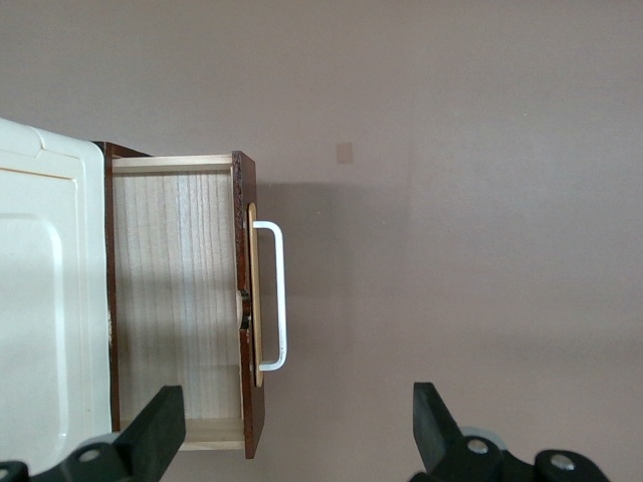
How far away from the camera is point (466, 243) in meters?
0.57

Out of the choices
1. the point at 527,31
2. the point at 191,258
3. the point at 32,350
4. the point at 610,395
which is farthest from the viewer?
the point at 610,395

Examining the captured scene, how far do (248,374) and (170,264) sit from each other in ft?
0.50

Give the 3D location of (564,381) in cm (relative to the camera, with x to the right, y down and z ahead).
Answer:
(35.6, 20.0, 57.4)

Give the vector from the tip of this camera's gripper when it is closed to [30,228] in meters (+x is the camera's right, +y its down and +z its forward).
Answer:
(-0.210, -0.066, 0.129)

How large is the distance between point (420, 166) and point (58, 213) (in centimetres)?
44.0

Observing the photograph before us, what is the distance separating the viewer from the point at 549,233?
0.56 meters

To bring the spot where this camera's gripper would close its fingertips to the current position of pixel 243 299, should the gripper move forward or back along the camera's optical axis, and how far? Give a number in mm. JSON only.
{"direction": "forward", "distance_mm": 250}

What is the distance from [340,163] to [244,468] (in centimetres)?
49.8

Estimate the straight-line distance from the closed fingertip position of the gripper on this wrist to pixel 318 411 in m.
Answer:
0.48

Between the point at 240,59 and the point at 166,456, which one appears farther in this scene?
the point at 240,59

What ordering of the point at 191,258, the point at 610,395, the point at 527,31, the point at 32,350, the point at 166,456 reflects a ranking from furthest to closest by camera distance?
the point at 610,395
the point at 527,31
the point at 191,258
the point at 32,350
the point at 166,456

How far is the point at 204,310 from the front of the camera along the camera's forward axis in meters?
0.44

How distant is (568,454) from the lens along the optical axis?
96 mm

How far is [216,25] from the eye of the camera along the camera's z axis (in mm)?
560

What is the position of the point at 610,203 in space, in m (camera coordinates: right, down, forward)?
(0.406, -0.061, 0.550)

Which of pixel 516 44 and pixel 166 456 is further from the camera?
pixel 516 44

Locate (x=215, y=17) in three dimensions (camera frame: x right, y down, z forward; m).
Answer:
(-0.157, -0.331, 0.559)

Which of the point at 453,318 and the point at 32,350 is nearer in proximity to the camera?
the point at 32,350

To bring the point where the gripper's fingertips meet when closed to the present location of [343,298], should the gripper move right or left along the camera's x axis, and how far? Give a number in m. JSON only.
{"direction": "right", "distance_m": 0.040}

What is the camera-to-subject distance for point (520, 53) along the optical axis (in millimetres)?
540

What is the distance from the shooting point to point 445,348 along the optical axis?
1.904 ft

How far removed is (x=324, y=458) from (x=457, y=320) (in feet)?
0.98

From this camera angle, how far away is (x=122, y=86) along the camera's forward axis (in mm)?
575

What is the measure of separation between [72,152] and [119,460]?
317mm

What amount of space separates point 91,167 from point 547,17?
0.60 metres

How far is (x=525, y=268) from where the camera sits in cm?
56.4
